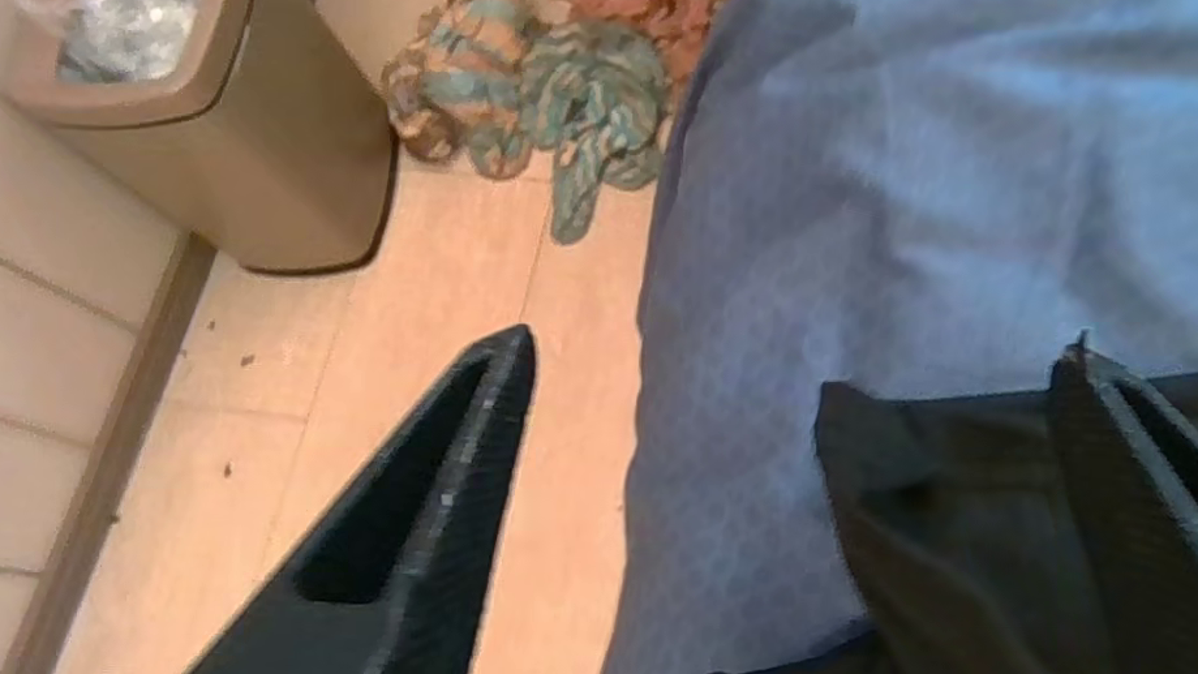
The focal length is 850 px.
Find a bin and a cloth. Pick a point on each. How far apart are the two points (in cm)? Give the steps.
Bin: pixel (217, 127), depth ≈ 72.9 cm
Cloth: pixel (957, 583), depth ≈ 18.5 cm
Difference in the image plane ≈ 56.1 cm
Depth difference = 72.9 - 18.5 = 54.4 cm
Total distance = √(difference in the image plane² + depth difference²) = √(56.1² + 54.4²) = 78.1 cm
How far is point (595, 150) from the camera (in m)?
0.938
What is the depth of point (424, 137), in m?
0.959
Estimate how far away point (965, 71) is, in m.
0.242
